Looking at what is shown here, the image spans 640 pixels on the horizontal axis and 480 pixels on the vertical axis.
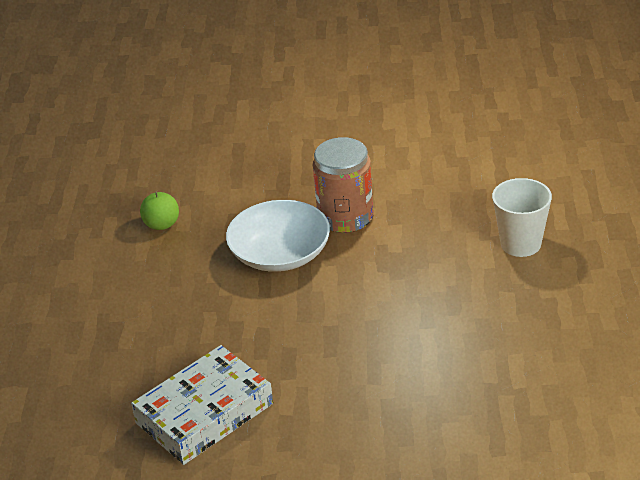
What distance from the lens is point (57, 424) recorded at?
189.2 centimetres

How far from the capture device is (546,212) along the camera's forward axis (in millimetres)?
2047

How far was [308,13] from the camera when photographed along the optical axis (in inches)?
106.57

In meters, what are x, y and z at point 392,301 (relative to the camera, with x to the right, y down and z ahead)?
(0.107, 0.090, 2.036)

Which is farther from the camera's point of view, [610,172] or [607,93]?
[607,93]

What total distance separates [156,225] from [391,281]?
39.0 centimetres

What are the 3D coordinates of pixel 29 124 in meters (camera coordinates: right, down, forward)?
(-0.519, -0.206, 2.475)

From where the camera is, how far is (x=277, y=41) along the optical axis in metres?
2.63

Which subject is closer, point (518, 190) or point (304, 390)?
point (304, 390)

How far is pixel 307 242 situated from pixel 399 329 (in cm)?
24.4

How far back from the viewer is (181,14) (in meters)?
2.74

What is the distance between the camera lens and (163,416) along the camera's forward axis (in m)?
1.83

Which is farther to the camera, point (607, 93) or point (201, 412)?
point (607, 93)

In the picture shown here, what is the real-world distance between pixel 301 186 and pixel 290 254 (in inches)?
7.04

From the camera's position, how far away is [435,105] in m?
2.43

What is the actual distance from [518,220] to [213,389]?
52.1cm

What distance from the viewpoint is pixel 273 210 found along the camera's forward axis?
7.160 feet
